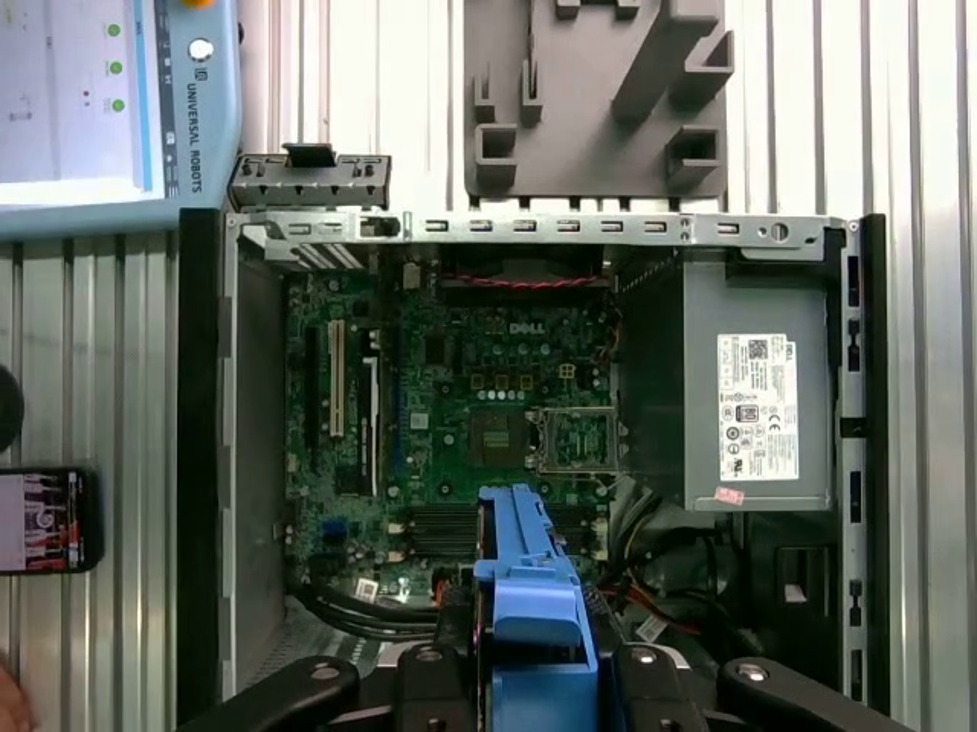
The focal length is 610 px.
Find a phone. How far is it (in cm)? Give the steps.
Location: (45, 519)
Opposite edges: (51, 467), (51, 572)
Span in pixels = 572 - 467 = 105 px
Physical span ~ 7.9 cm
Depth = focal length * physical span / span in pixels = 610 * 7.9 / 105 = 45.9 cm
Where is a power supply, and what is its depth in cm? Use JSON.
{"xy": [754, 406], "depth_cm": 31.8}
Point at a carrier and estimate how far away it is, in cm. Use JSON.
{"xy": [532, 586], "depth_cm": 13.0}
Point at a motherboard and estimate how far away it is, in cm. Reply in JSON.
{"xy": [472, 412], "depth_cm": 45.5}
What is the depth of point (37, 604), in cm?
46.2
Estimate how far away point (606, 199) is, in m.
0.47
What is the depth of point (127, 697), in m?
0.46
